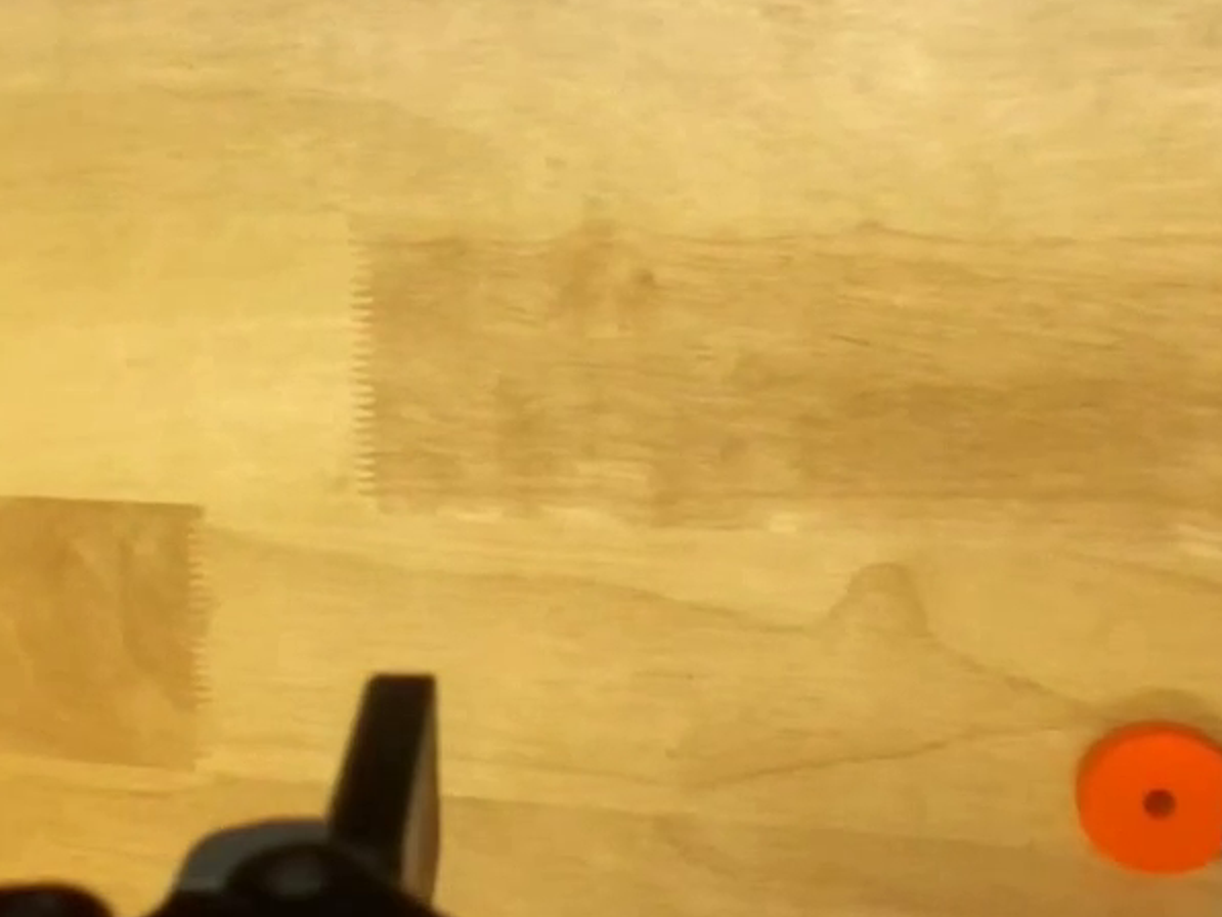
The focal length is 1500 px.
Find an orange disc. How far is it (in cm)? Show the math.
Position in the image: (1153, 772)
Endpoints: (1156, 723), (1156, 872)
Apparent size = 872 - 723 = 149 px
Actual size ≈ 3.7 cm
Distance = focal length · actual size / apparent size = 1500 · 3.7 / 149 = 37.2 cm
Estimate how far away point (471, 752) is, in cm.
40.7
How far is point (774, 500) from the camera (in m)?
0.37
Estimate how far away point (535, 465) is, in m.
0.39
